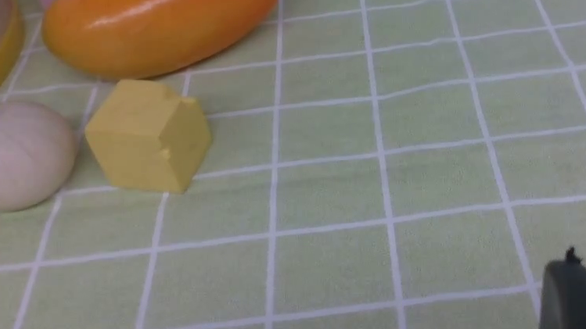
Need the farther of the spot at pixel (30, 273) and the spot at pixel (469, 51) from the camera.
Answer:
Given the spot at pixel (30, 273) and the spot at pixel (469, 51), the farther one from the lens is the spot at pixel (469, 51).
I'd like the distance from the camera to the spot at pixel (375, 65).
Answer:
The camera sees the spot at pixel (375, 65) at a depth of 0.348 m.
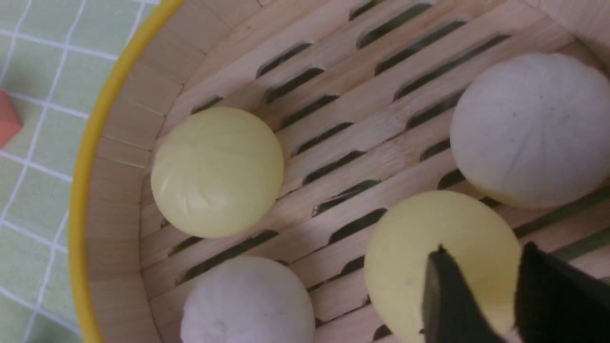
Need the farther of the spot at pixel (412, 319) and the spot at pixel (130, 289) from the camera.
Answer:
Given the spot at pixel (412, 319) and the spot at pixel (130, 289), the farther one from the lens is the spot at pixel (130, 289).
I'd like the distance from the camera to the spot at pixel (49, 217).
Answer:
The camera sees the spot at pixel (49, 217) at a depth of 0.266 m.
